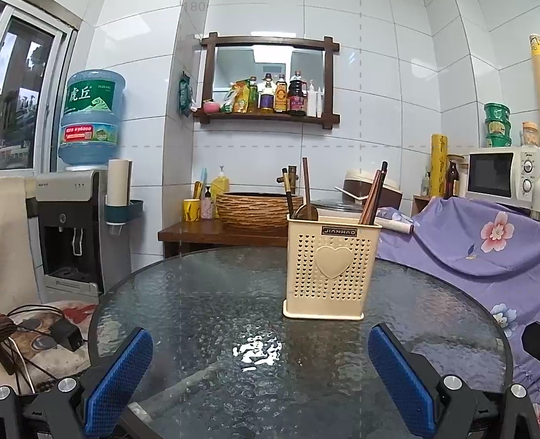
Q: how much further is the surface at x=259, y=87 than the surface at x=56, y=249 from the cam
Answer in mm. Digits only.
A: 501
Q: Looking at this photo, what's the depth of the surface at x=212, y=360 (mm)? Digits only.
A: 290
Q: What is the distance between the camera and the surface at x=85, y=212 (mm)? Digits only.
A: 789
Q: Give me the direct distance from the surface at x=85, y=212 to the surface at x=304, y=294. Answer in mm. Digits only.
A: 812
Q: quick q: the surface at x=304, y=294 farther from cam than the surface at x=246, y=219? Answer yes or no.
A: no
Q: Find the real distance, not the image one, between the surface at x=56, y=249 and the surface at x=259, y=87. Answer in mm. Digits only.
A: 1245
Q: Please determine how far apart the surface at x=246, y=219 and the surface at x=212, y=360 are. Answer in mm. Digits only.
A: 791
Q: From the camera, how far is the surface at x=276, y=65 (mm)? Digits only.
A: 1373
